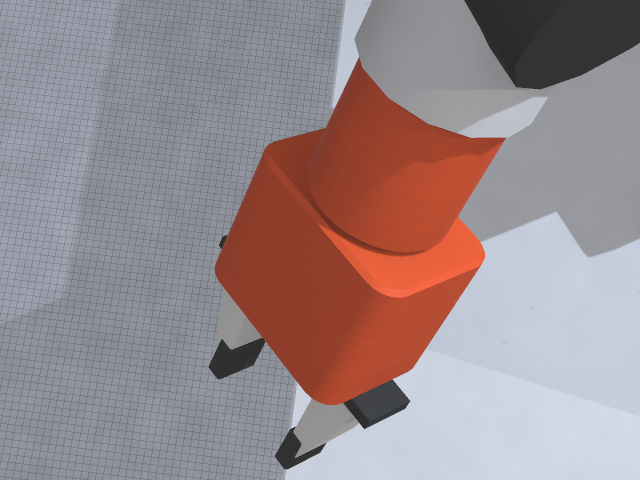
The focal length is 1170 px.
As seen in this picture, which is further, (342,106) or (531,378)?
(531,378)

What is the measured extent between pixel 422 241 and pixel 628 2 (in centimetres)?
11.1

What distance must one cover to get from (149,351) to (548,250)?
3.068ft

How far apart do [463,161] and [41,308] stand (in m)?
1.420

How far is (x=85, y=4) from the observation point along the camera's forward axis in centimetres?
183.3

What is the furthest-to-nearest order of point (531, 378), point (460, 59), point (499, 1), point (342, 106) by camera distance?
point (531, 378)
point (342, 106)
point (460, 59)
point (499, 1)

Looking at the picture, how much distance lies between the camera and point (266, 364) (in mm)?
1676

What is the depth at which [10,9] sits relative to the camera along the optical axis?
1.830 metres

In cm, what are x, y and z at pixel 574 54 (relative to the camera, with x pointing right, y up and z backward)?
(6.9, 5.0, -31.8)

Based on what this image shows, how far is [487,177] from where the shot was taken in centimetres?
87.1

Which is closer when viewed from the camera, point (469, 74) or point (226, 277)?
point (469, 74)

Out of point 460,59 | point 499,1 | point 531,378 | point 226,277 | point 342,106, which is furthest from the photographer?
point 531,378

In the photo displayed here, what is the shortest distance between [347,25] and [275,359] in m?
0.848

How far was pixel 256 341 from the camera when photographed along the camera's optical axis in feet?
1.581

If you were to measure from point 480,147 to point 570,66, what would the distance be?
4.0 centimetres

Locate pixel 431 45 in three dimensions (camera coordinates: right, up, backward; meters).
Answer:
(0.031, 0.054, -0.325)

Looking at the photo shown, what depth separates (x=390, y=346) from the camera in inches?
15.85

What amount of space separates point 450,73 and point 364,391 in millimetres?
140

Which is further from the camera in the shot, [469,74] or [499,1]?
[469,74]

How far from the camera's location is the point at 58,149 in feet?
5.794

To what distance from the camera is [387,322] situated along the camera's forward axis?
1.258ft

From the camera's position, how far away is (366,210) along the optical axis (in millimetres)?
371

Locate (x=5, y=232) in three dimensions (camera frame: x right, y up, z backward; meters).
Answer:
(-0.464, 0.011, -1.730)
